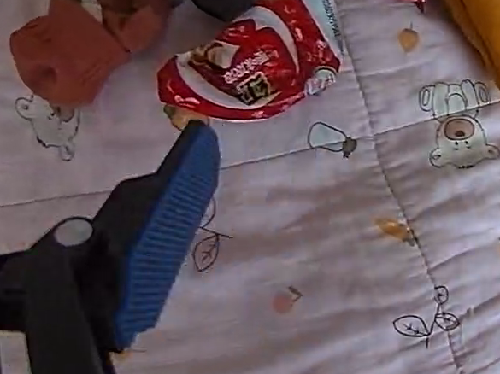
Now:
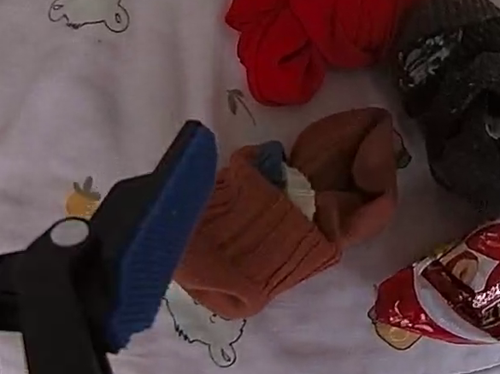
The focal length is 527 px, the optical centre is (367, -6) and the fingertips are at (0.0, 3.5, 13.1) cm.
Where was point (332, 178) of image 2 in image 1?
[117, 4]
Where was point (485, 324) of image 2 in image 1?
[243, 98]
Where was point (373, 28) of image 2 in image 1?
out of view
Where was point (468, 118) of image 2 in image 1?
out of view
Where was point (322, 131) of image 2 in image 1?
out of view
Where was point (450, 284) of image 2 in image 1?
[206, 66]
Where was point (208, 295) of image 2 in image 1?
[38, 76]
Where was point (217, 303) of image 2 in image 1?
[44, 84]
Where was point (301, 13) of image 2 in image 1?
out of view
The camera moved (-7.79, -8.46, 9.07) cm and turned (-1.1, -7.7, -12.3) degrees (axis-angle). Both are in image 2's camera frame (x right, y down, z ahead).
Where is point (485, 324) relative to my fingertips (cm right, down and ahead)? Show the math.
Same point in image 1: (243, 98)
Lens distortion: too large to triangulate
Estimated depth ≈ 15.6 cm
Right of the camera ≈ 4.2 cm
Down from the camera ≈ 11.7 cm
From the fingertips = (right, down, depth) - fingertips = (4.2, 11.7, 15.6) - (0.0, 3.5, 13.1) = (4.2, 8.2, 2.5) cm
Would the fingertips close on that exact spot? no
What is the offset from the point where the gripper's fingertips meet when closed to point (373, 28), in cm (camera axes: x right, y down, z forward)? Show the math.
Same point in image 1: out of view, so can't triangulate
Estimated depth ≈ 18.5 cm
Right of the camera = (x - centre x) × depth / focal length = (373 - 367) × 18.5 / 527 = 0.2 cm
Down from the camera = (y - centre y) × depth / focal length = (28 - (-6)) × 18.5 / 527 = 1.2 cm
From the fingertips = (right, down, depth) - fingertips = (0.2, 1.2, 18.5) - (0.0, 3.5, 13.1) = (0.2, -2.3, 5.4) cm
Would the fingertips close on that exact spot? no
